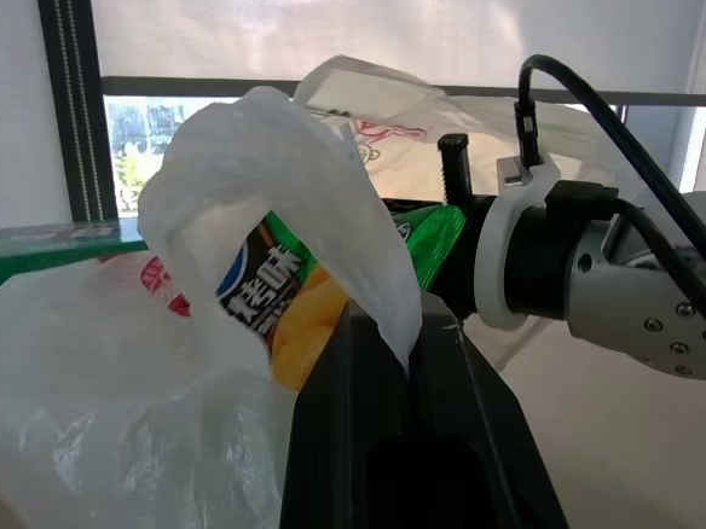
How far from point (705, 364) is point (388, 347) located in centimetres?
16.8

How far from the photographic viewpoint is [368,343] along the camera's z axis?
0.070 m

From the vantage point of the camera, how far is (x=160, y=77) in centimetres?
67.2

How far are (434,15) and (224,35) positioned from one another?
35.9cm

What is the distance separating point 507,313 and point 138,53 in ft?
2.142

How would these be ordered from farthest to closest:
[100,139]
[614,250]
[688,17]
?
[688,17] → [100,139] → [614,250]

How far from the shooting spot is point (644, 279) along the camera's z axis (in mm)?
180

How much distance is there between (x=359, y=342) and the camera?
70 mm

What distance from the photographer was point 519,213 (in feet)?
0.682

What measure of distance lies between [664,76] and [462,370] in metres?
1.179

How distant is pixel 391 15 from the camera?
2.609ft

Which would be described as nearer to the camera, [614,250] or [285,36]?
[614,250]

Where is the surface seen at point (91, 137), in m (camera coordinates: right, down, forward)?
(-0.364, -0.178, 0.655)

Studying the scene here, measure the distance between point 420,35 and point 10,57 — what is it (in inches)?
23.75

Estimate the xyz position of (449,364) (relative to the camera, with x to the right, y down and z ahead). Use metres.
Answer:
(0.013, 0.014, 0.067)

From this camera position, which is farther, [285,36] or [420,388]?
[285,36]

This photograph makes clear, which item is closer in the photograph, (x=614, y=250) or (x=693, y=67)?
(x=614, y=250)

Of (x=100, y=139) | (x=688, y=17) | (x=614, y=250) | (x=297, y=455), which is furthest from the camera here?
(x=688, y=17)

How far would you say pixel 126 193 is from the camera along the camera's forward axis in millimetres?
712

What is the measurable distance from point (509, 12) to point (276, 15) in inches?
16.54

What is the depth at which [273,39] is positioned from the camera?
730 millimetres

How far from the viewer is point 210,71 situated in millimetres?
698

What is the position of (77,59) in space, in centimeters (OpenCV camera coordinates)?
(-35.9, -26.8, 61.3)
